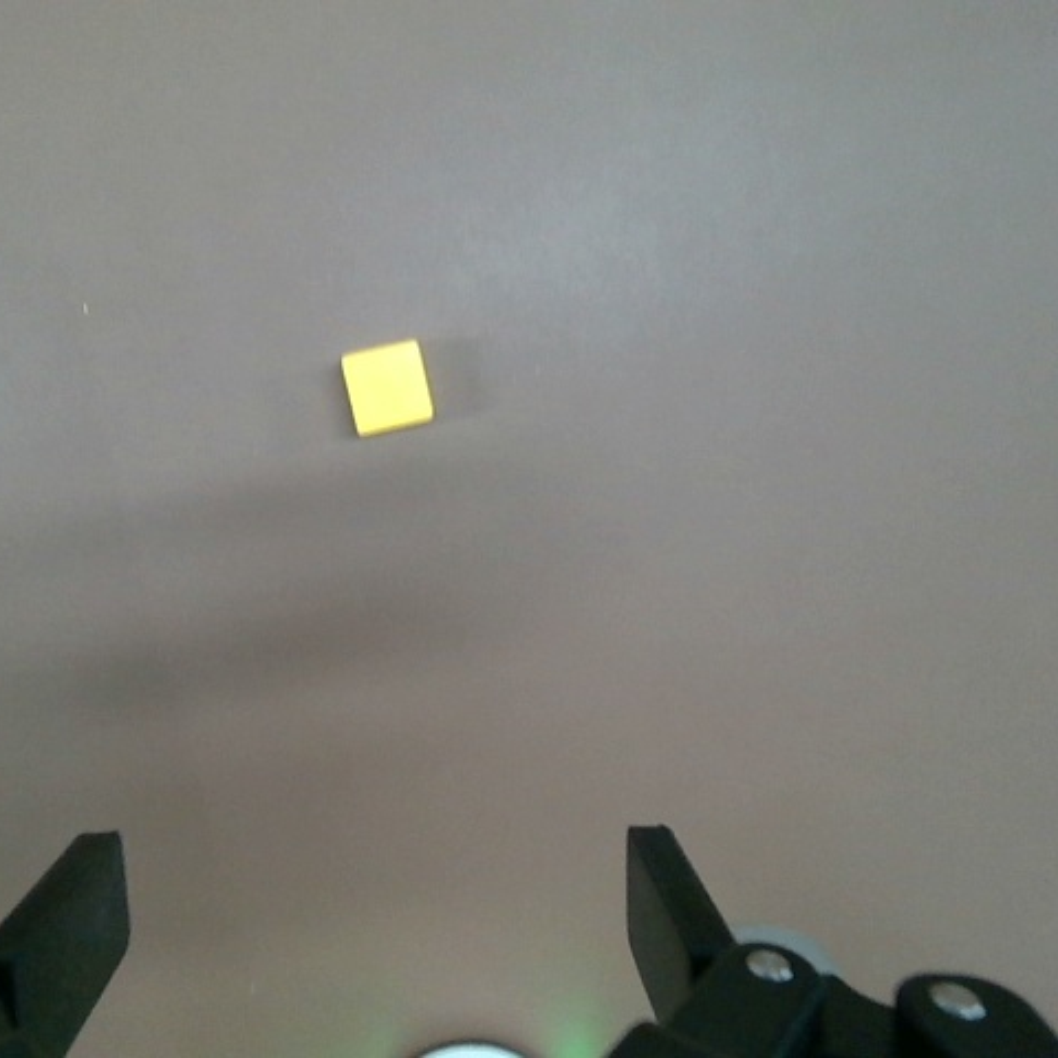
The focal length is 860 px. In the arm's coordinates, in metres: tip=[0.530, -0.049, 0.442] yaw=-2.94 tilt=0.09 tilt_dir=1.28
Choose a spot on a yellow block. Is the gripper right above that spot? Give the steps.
Yellow block: pixel (386, 380)
Spot straight below the gripper: (438, 492)
Gap right in the image ≈ -0.031 m
Gap up in the image ≈ 0.080 m
Image right, in the arm's axes = (cos(yaw), sin(yaw)) = (cos(-2.94), sin(-2.94)) = (-0.980, -0.200)
Image up, in the arm's axes = (-sin(yaw), cos(yaw)) = (0.200, -0.980)
Move = gap right × image right + gap up × image up = -0.031 × (-0.980, -0.200) + 0.080 × (0.200, -0.980) = (0.046, -0.072) m
Target = tip + move = (0.530, -0.049) + (0.046, -0.072) = (0.576, -0.121) m
Length of the move = √(0.046² + (-0.072)²) = 0.085 m
Lined up (within 0.02 m)? 0.085 ≥ 0.02, so no
